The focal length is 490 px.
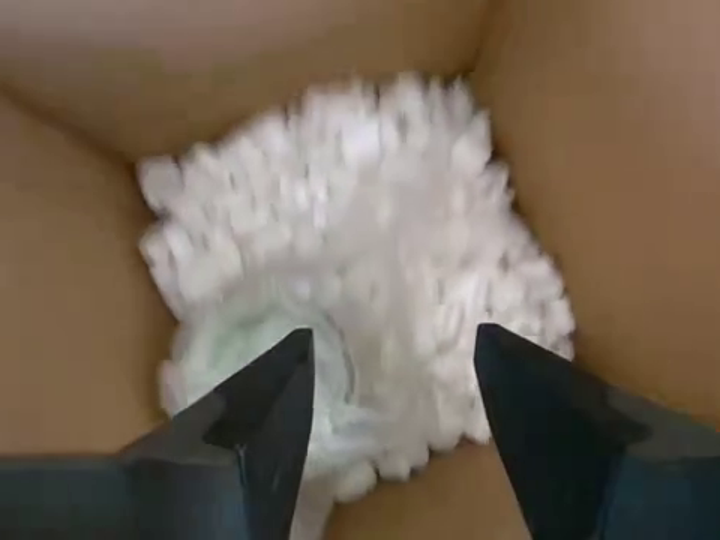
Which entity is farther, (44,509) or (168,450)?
(168,450)

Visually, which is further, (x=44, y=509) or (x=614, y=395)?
(x=614, y=395)

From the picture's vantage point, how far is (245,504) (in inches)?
2.37

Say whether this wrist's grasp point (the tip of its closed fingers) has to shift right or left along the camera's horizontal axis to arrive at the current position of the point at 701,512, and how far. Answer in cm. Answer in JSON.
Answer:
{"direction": "right", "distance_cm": 2.5}

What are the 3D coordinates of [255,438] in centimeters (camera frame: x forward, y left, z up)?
(6.3, 1.4, -2.2)

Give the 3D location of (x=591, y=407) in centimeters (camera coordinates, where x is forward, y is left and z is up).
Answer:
(6.9, -3.3, -1.9)

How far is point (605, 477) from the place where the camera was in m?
0.06

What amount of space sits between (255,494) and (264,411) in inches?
0.42

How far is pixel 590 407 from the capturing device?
6.9cm

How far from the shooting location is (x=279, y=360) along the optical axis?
8.6cm

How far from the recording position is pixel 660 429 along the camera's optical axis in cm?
6.3

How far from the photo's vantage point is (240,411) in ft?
0.22

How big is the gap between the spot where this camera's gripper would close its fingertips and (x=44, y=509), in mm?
82

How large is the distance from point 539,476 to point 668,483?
0.03 meters

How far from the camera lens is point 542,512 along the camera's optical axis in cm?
7.8

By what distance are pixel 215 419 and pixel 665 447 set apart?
0.06 m

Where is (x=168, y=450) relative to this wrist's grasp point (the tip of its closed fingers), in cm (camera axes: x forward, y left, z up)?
(-5.3, 3.1, -0.2)

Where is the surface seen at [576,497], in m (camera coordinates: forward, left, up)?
(0.069, -0.031, -0.032)

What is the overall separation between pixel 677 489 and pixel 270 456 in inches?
2.01

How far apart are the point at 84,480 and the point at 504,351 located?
74 millimetres

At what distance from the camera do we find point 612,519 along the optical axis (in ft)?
0.20

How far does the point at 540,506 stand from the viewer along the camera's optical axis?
0.08 metres
